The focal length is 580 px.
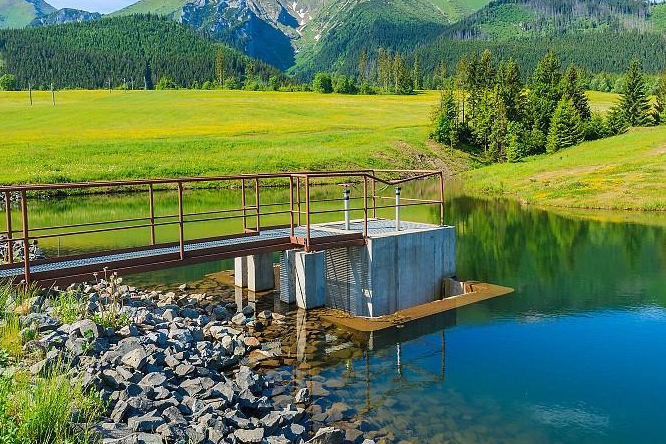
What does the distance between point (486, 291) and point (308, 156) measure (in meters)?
40.8

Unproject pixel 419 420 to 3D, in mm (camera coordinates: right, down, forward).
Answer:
(1767, 4035, 12107)

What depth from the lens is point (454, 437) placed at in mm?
11411

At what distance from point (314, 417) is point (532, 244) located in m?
22.8

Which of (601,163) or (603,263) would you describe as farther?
(601,163)

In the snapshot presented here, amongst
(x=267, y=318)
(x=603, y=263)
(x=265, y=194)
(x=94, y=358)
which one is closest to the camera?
(x=94, y=358)

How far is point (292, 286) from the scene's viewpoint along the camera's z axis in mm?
19824

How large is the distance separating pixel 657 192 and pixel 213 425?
44639 millimetres

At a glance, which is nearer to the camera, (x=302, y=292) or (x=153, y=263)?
(x=153, y=263)

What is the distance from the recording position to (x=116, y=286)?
1677cm

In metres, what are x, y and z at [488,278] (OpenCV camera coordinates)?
(6.43, 2.30, 24.18)

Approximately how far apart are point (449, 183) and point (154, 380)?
54.7 meters

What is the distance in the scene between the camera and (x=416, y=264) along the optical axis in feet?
65.8

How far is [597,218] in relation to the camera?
40082 millimetres

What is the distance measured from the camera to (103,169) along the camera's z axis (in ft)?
164

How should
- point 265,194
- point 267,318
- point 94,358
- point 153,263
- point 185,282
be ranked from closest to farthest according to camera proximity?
point 94,358 → point 153,263 → point 267,318 → point 185,282 → point 265,194

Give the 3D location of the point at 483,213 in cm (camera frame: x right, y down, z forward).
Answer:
(1110, -68, 4284)

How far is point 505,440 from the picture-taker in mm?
11403

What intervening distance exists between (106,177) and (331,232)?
34.0m

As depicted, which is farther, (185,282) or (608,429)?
(185,282)

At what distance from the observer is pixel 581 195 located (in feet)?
156

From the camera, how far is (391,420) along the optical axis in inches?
475

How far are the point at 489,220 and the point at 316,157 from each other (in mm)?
25376
